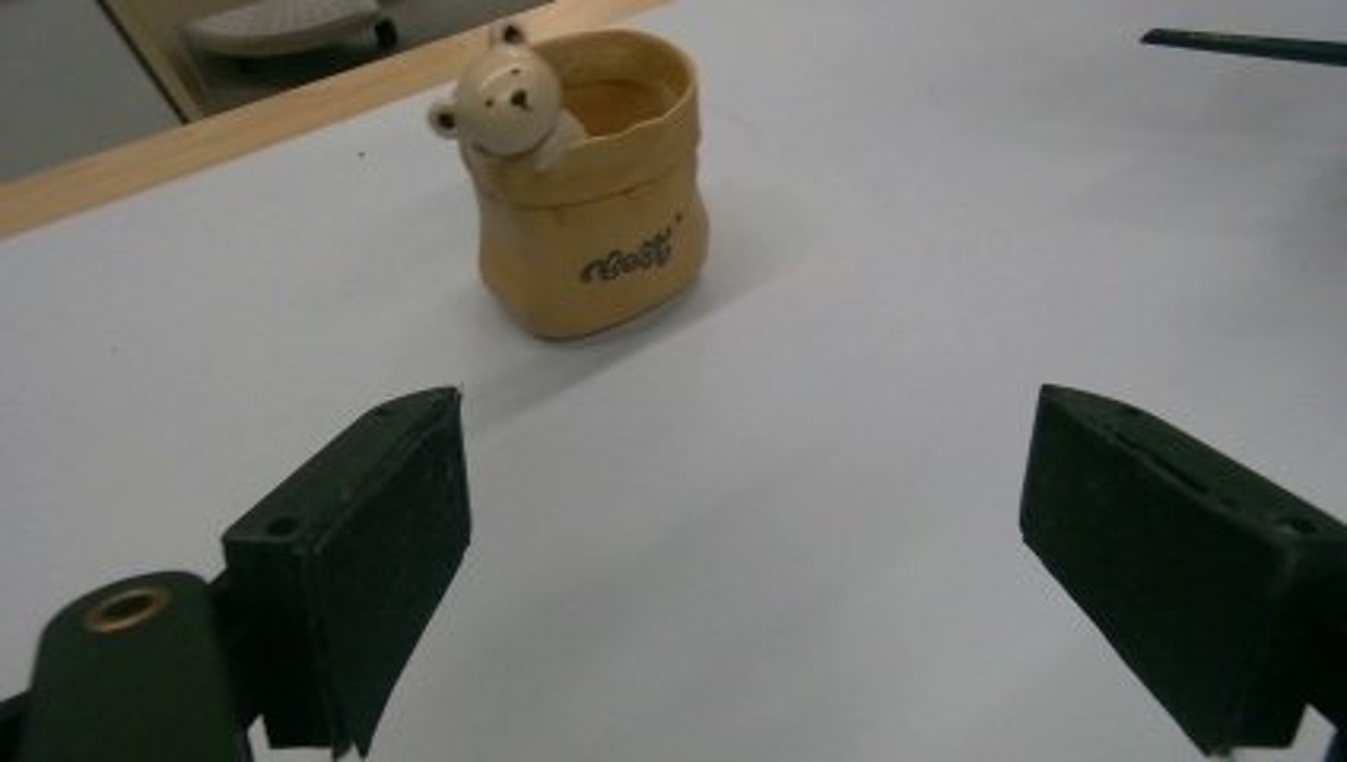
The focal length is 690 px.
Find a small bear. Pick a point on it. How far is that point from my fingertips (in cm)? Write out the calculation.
Where the fingertips would meet: pixel (733, 425), depth: about 11.4 cm
Small bear: pixel (503, 112), depth: about 17.6 cm
Forward = object depth - fingertip depth = 17.6 - 11.4 = 6.2 cm
Right of the fingertips: about -5.3 cm
Down from the fingertips: about -7.6 cm
Distance = sqrt(forward^2 + right^2 + down^2) = sqrt(6.2^2 + (-5.3)^2 + (-7.6)^2) = 11.1 cm
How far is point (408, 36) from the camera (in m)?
1.653
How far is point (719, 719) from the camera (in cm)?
17.2
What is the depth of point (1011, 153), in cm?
30.5
